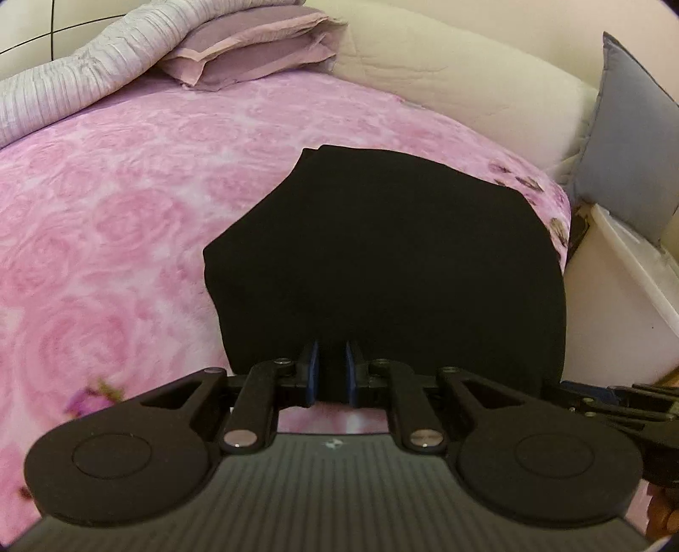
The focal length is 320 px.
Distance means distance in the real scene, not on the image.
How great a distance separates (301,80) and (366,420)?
0.764 m

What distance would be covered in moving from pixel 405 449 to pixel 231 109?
0.568 metres

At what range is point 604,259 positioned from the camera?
46.2 centimetres

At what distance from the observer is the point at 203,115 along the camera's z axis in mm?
449

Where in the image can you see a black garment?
(382,255)

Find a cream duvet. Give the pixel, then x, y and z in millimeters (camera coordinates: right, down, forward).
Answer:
[446, 80], at (270, -463, 617)

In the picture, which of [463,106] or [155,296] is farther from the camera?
[463,106]

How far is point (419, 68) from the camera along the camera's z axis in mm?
640

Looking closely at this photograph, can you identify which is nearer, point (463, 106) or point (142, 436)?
point (142, 436)

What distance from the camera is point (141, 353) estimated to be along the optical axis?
0.163m

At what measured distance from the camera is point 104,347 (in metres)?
0.158

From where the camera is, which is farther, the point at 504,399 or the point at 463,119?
the point at 463,119

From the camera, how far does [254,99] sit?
53.5 cm

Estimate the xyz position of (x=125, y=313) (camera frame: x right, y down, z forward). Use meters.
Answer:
(-0.141, 0.026, 0.180)

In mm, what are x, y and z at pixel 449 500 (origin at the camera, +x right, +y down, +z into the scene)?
(21, 41, 44)

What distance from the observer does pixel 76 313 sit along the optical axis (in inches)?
6.64

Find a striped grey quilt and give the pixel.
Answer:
(85, 72)

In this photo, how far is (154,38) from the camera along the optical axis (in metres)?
0.438

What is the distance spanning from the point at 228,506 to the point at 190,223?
257mm

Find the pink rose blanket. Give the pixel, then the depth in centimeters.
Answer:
(106, 212), 24.9 centimeters

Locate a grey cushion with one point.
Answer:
[627,139]

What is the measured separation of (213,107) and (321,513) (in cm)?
59.4
